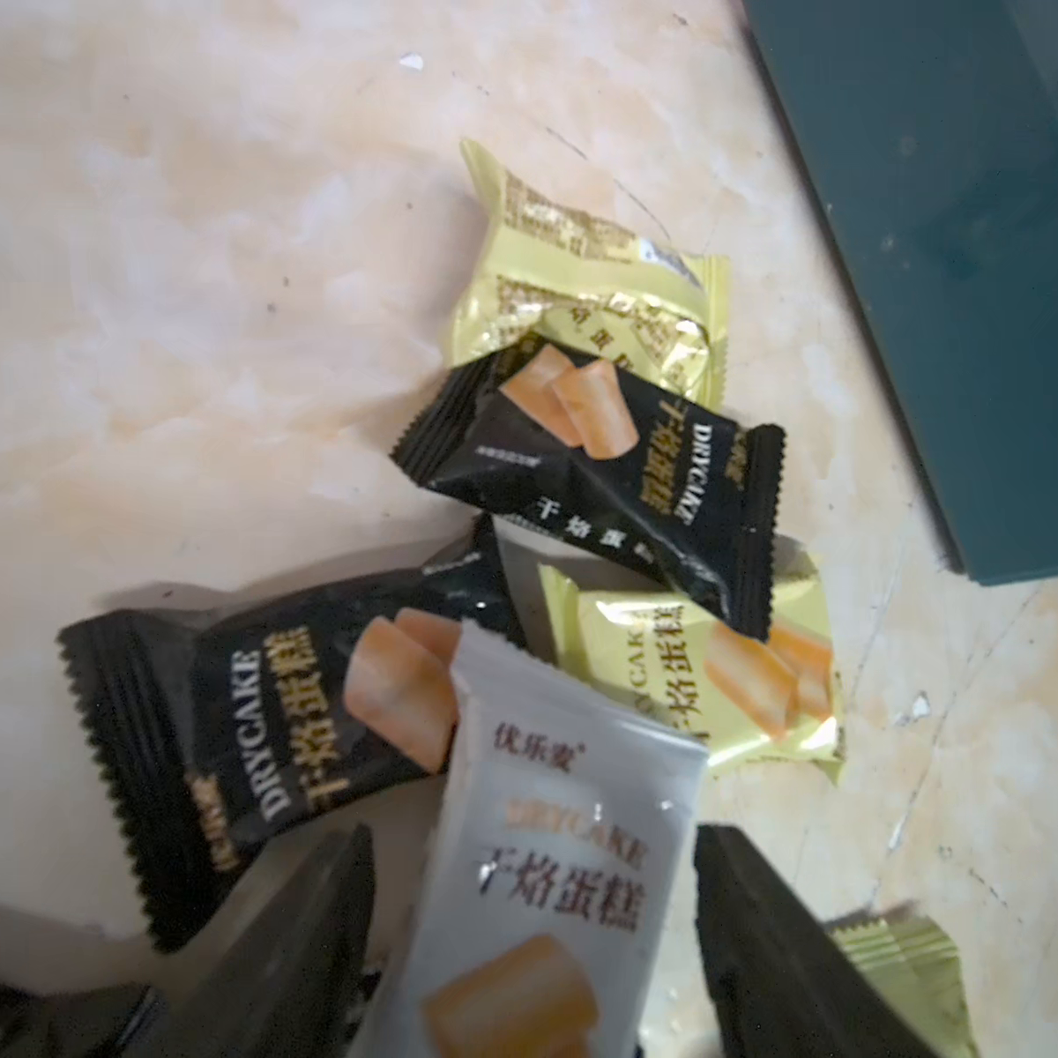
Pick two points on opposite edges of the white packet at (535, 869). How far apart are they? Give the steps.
Real size: about 4.2 cm
Edges: (434, 843), (667, 904)
Size in pixels = sqrt((667 - 434)^2 + (904 - 843)^2) = 241 px
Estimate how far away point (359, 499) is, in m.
0.136
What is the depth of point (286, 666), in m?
0.109
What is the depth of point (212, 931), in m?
0.111
